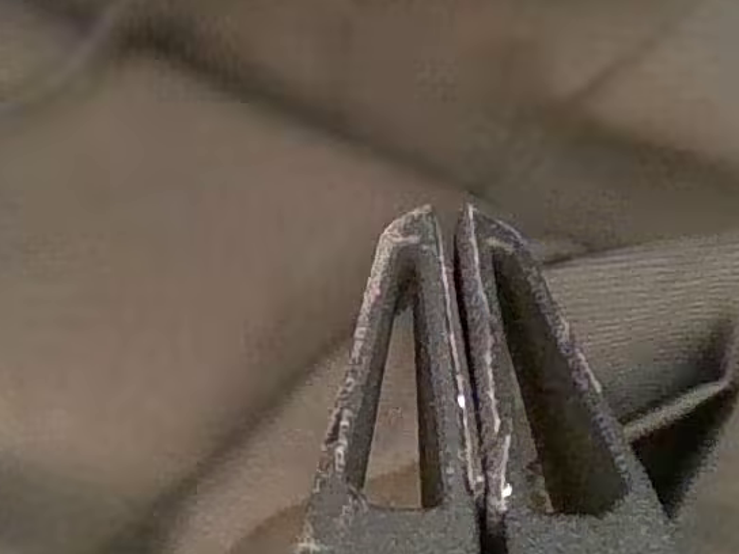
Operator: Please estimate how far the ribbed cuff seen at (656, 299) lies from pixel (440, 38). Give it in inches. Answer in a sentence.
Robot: The distance separating the ribbed cuff seen at (656, 299) and pixel (440, 38) is roughly 3.2 inches.
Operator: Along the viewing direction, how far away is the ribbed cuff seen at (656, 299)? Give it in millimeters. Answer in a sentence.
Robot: Seen from the camera, the ribbed cuff seen at (656, 299) lies at a depth of 195 millimeters.
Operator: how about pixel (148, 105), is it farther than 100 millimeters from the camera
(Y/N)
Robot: Y
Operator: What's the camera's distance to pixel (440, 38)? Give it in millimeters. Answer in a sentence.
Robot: Measured from the camera, pixel (440, 38) is 212 millimeters away.
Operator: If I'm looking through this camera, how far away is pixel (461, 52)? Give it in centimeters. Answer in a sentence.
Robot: The camera sees pixel (461, 52) at a depth of 21.3 centimeters.
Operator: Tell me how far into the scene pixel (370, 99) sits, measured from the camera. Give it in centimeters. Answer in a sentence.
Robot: Pixel (370, 99) is at a depth of 22.0 centimeters.
